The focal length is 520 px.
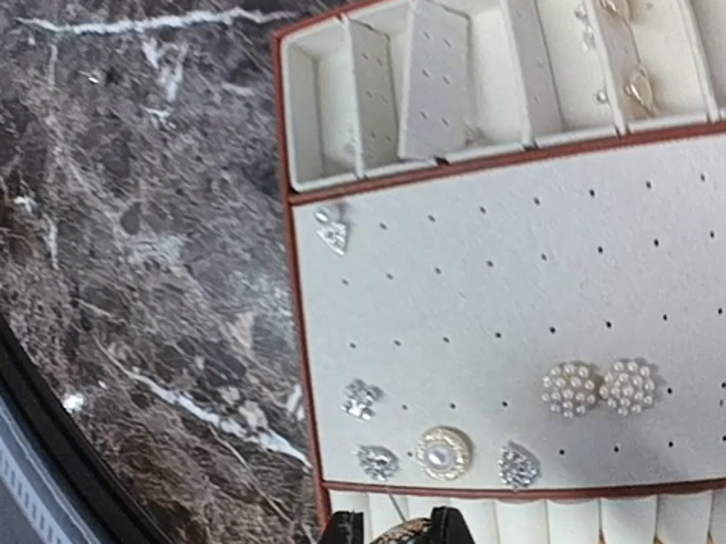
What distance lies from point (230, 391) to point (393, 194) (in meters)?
0.112

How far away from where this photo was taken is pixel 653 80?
0.127 meters

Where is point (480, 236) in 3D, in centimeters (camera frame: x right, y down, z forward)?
(3.1, -0.9, 13.4)

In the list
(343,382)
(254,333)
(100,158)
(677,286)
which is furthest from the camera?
(100,158)

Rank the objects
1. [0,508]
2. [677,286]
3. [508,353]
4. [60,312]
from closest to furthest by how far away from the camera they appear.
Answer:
[677,286] < [508,353] < [60,312] < [0,508]

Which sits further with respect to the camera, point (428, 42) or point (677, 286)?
point (428, 42)

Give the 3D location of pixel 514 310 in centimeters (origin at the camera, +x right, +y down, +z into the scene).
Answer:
(3.9, 1.0, 13.0)

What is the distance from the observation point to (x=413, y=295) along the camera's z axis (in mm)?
143

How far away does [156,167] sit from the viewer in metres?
0.223

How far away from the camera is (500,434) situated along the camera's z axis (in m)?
0.132

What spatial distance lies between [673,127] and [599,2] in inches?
1.63

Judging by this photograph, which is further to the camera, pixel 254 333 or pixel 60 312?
pixel 60 312

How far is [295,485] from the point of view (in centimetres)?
19.2

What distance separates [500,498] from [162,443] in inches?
6.42

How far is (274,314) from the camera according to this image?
0.634 ft

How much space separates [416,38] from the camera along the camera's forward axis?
0.469ft

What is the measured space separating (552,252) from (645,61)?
0.215ft

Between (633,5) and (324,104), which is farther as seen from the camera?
(324,104)

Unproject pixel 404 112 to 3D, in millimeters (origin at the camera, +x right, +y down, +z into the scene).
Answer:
(11, -44, 140)

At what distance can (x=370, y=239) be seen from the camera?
149 millimetres

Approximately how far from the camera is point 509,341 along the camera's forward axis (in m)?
0.131
